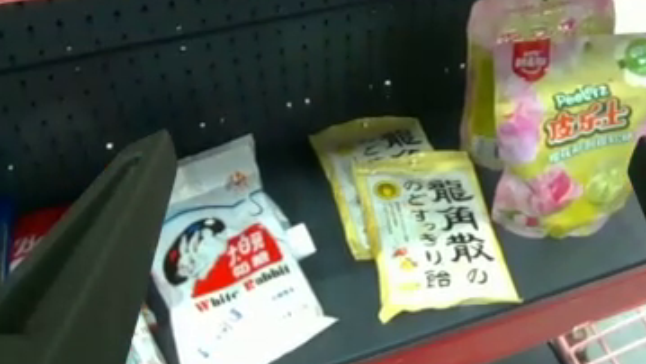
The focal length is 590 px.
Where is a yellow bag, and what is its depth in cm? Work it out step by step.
Location: (441, 267)
Edge pixels: (370, 244), (489, 223)
Apparent span = sqrt((489 - 370)^2 + (244 - 223)^2) = 121 px
Physical span: about 12.2 cm
Depth = focal length * physical span / apparent span = 590 * 12.2 / 121 = 59.5 cm
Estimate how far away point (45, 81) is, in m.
0.563
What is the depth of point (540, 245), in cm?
60.0
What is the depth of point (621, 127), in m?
0.542
